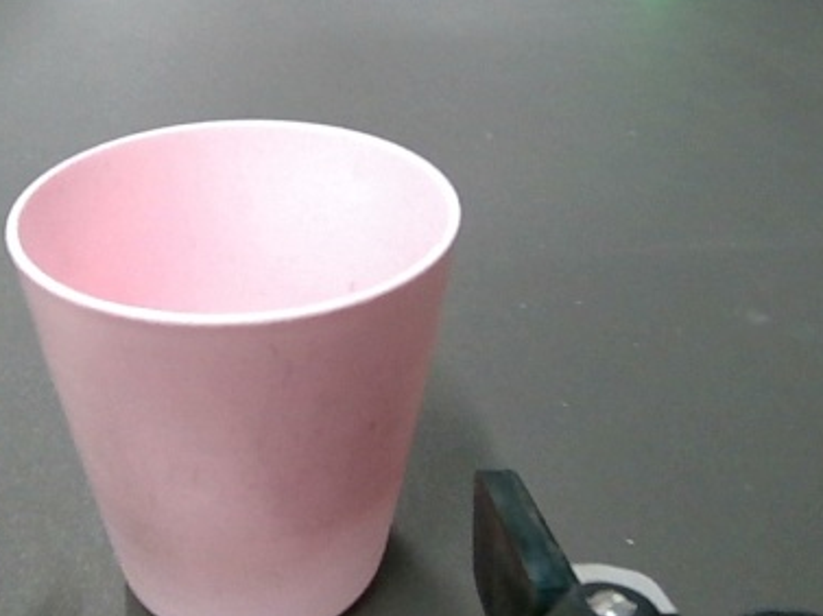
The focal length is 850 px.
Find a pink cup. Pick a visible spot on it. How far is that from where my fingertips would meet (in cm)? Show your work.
Where the fingertips would meet: pixel (237, 532), depth ~ 16.4 cm
Pink cup: pixel (232, 280), depth ~ 18.6 cm
Ahead = object depth - fingertip depth = 18.6 - 16.4 = 2.2 cm
Right of the fingertips ~ -0.2 cm
Down from the fingertips ~ -4.7 cm
Straight-line distance = sqrt(ahead**2 + right**2 + down**2) = sqrt(2.2**2 + (-0.2)**2 + (-4.7)**2) = 5.2 cm
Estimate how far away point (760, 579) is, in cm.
17.0
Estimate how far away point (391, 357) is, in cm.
12.9
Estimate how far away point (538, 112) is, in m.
0.414
